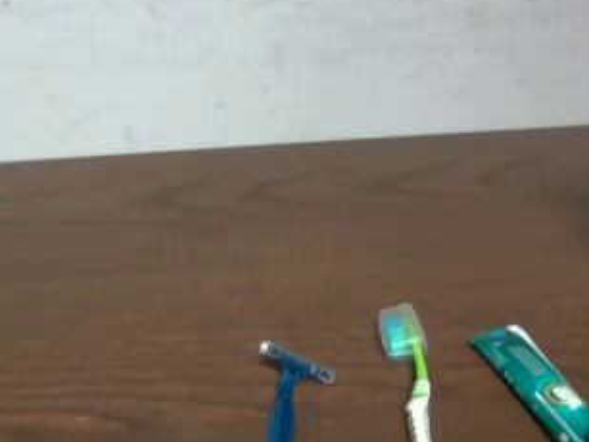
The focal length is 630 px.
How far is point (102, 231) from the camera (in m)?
0.489
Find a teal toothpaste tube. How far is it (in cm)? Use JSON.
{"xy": [568, 419], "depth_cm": 29.7}
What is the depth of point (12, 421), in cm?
32.7
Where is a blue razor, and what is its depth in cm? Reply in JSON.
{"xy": [300, 369], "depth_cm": 34.9}
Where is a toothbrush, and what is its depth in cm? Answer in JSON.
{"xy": [401, 333], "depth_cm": 35.9}
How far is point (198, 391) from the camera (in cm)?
34.4
